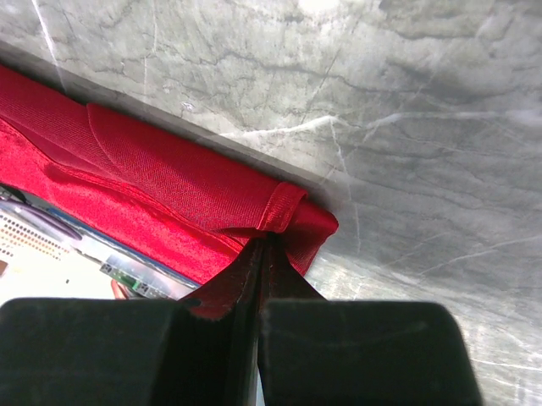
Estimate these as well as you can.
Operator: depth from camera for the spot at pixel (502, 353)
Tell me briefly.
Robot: 149 mm, roughly.
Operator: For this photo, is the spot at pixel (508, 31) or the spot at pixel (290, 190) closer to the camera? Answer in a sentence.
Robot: That's the spot at pixel (508, 31).
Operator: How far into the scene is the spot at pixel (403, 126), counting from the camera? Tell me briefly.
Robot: 69 mm from the camera.
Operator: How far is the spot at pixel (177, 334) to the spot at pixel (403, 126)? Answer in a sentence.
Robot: It's about 58 mm.
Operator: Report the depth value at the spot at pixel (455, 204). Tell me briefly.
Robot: Roughly 82 mm from the viewpoint.
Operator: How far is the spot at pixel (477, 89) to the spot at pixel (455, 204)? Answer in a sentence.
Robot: They're about 34 mm apart.
